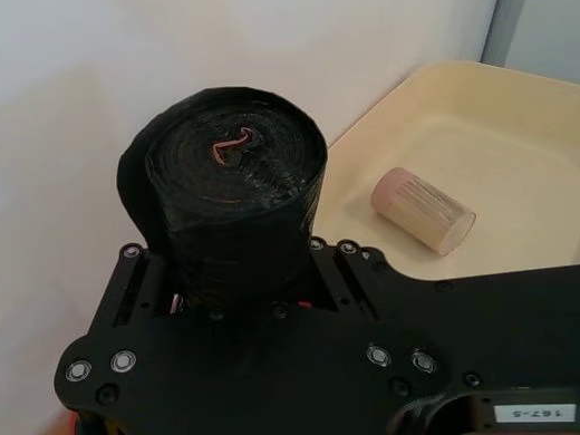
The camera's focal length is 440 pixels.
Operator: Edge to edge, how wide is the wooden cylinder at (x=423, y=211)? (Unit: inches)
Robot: 1.9 in.
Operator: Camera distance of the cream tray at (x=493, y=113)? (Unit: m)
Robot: 0.519 m.
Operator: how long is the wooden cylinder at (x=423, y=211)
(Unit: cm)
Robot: 8.9 cm.
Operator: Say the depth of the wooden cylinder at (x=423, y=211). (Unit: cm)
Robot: 38.9 cm.
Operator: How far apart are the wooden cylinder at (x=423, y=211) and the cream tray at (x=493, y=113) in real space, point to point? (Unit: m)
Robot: 0.218 m.
